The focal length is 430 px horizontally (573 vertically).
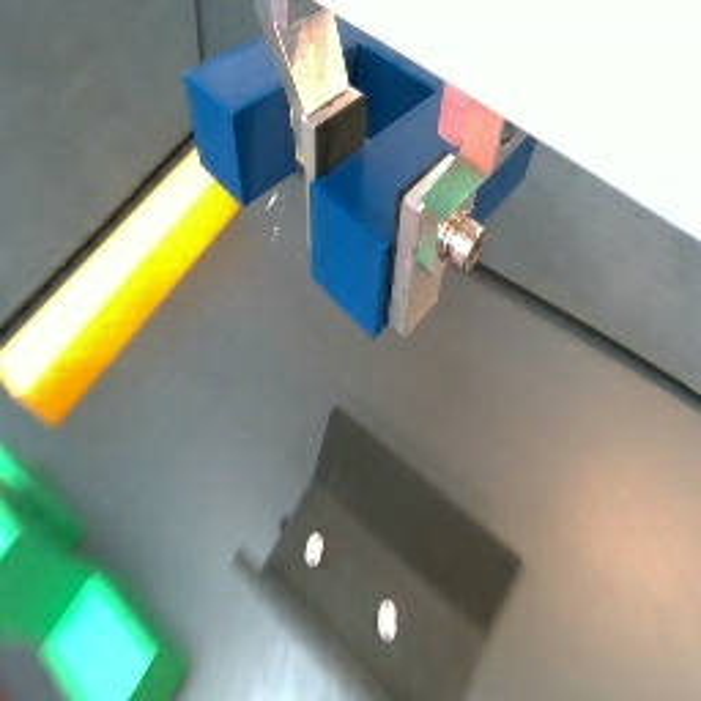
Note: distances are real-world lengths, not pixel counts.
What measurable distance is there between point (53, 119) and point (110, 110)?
0.152 feet

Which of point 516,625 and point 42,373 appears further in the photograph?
point 42,373

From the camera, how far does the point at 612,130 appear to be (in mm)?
63

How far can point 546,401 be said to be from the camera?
28.8 centimetres

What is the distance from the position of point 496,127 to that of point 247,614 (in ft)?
0.77

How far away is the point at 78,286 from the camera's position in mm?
315

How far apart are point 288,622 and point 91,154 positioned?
1.125 feet

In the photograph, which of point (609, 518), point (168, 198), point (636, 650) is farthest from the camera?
point (168, 198)

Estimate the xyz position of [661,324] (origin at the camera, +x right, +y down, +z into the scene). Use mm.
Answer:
(211, -14, 280)

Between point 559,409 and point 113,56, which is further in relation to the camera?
point 113,56

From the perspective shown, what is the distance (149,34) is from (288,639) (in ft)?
1.37

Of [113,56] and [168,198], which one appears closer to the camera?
[168,198]

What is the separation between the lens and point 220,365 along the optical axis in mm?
321

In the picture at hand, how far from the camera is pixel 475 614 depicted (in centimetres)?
23.0

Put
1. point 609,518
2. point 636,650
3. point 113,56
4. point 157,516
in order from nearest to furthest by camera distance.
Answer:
point 636,650 < point 609,518 < point 157,516 < point 113,56

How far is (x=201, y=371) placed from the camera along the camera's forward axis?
320mm

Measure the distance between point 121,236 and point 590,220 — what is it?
0.34 meters

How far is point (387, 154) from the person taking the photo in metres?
0.14

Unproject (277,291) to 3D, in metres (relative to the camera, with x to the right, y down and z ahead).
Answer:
(-0.052, -0.037, 0.346)

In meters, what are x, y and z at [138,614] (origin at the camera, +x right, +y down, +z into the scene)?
(-0.110, 0.106, 0.229)

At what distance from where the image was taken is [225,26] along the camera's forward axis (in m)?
0.42

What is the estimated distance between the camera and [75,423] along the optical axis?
0.31 metres

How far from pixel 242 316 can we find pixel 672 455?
0.993 ft
